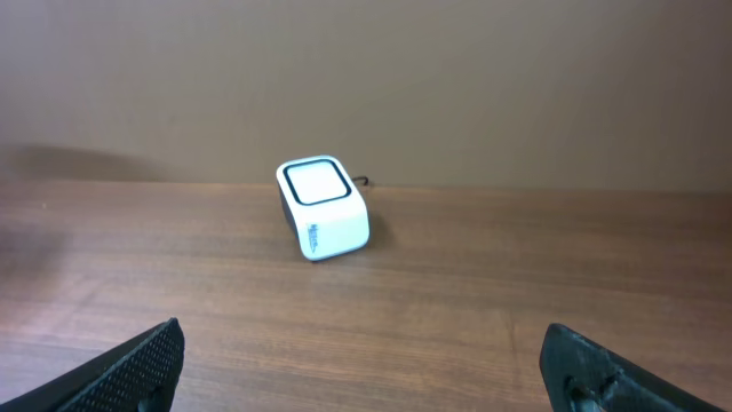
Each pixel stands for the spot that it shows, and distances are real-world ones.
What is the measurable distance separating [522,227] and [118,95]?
2.279ft

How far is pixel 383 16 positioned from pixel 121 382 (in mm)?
539

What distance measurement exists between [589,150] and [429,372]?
440 mm

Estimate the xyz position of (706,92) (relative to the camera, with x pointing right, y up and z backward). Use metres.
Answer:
(0.460, 0.151, -0.492)

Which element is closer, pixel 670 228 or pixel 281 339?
pixel 281 339

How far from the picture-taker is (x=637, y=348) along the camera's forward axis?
1.023 feet

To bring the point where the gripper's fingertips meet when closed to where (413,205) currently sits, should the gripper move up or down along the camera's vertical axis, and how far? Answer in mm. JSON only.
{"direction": "up", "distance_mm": 34}

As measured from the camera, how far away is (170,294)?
1.334 ft

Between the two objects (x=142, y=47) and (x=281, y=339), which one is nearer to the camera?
(x=281, y=339)

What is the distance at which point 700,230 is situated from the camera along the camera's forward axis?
0.466 m

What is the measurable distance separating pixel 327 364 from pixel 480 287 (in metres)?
0.180

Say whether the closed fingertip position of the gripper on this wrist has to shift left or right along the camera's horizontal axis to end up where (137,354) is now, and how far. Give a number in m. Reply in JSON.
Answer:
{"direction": "left", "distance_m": 0.046}

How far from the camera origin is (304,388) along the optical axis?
0.962 feet

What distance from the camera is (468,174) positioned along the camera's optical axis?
0.605 meters

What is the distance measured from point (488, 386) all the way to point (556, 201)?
0.361m

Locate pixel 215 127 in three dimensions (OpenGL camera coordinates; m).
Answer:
(-0.254, 0.134, -0.642)

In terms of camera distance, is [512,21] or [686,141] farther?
[686,141]

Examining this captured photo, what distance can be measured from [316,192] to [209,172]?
0.324 metres

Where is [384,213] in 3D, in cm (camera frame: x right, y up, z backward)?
(3.4, -1.2, -55.1)

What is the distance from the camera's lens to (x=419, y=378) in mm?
297

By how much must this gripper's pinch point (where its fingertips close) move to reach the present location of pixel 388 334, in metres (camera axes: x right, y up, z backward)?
(0.024, -0.084, -0.245)

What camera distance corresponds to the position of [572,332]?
84 mm

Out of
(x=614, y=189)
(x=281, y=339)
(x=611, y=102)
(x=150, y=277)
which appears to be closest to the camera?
(x=281, y=339)

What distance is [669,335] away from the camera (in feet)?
1.058

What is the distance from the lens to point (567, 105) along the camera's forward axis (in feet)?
1.735

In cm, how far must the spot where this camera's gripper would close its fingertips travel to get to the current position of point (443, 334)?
26.6

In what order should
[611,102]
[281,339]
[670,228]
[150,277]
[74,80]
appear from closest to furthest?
[281,339] < [150,277] < [670,228] < [611,102] < [74,80]
